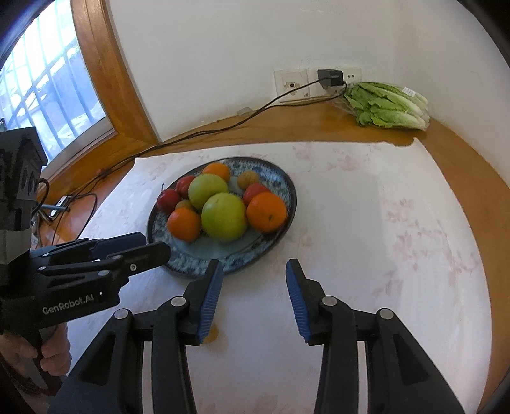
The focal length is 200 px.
Suppose you list the objects from nearest to farthest relative to the camera. Is the plugged-in charger listed later than the green apple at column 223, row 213?
yes
Advising a photographer using on-camera flash on two matching objects: which risks being underexposed, the plugged-in charger or the green apple?
the plugged-in charger
To slide the plugged-in charger until it touches the green apple, which way, right or left, must the plugged-in charger be pushed as seen in the image?
left
Suppose I rotate this shot 90° counterclockwise to make it portrait. Will the plugged-in charger sit lower or higher in the frame than the green apple?
higher
